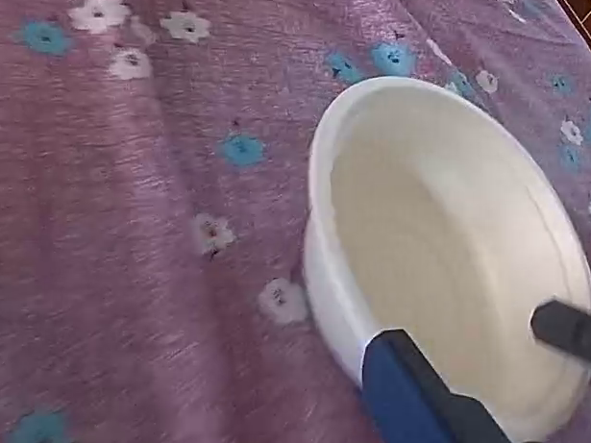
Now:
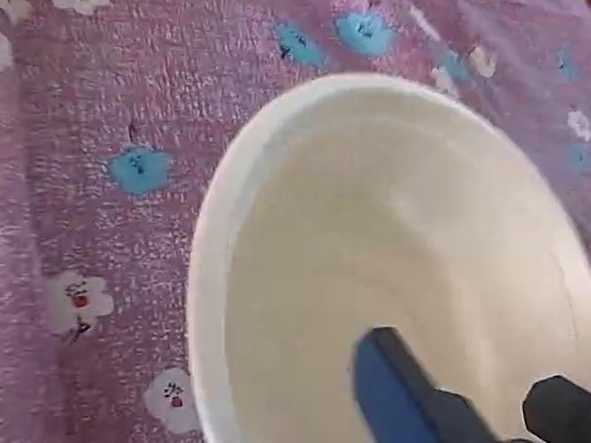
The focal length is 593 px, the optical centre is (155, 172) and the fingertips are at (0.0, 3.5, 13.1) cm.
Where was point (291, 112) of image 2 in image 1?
[353, 101]
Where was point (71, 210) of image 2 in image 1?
[199, 174]
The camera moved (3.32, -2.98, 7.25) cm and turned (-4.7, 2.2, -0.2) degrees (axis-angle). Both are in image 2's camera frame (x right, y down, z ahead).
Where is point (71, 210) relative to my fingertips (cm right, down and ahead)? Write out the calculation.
Match in image 1: (199, 174)
Lens distortion: small
With the camera's turn undone = (199, 174) rotated by (4.7, -2.2, 0.2) degrees = (176, 125)
Parallax in x = 176 - 71 = 105 px
Pixels from centre = 176 - 155 = 21 px
Depth = (focal length * move right - pixels from centre * move ahead) / parallax = (593 * 3.32 - 21 * 7.25) / 105 = (1968.76 - 152.25) / 105 = 1816.51 / 105 = 17.3 cm
Right of the camera = (x - centre x) * depth / focal length = (71 - 155) * 17.3 / 593 = -2.5 cm
Down from the camera = (y - centre y) * depth / focal length = (210 - 172) * 17.3 / 593 = 1.1 cm
Offset = (right, down, depth) - fingertips = (-2.5, 1.1, 17.3) - (0.0, 3.5, 13.1) = (-2.5, -2.4, 4.2) cm
Between the fingers? no
